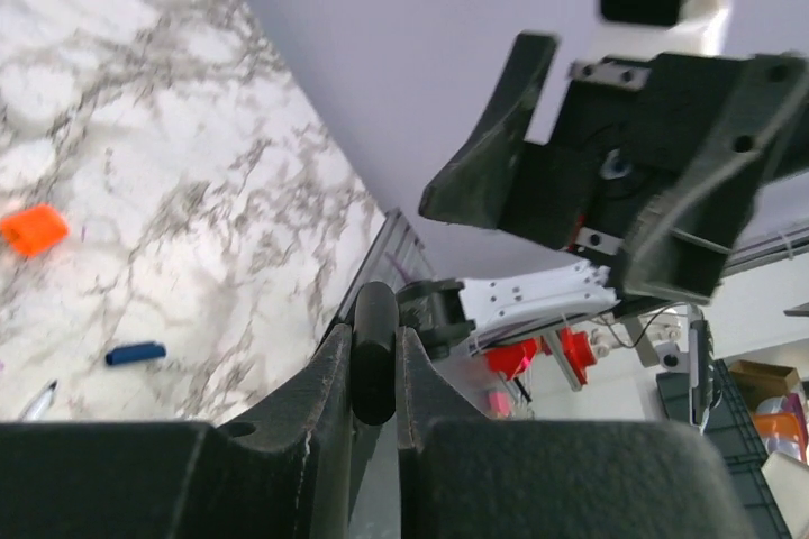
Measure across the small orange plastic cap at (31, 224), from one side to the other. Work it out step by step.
Physical span ≈ 2.9 cm
Opposite edges: (24, 210), (44, 250)
Apparent span = √((44 − 24)² + (250 − 210)²) = 45 px
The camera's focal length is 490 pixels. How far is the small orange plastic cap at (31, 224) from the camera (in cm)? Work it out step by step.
Distance = focal length × physical span ÷ apparent span = 490 × 2.9 ÷ 45 = 31.6 cm
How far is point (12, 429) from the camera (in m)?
0.034
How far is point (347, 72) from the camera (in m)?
0.733
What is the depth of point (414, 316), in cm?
52.6
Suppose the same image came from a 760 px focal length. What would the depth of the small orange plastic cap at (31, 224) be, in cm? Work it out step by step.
Distance = focal length × physical span ÷ apparent span = 760 × 2.9 ÷ 45 = 49.0 cm
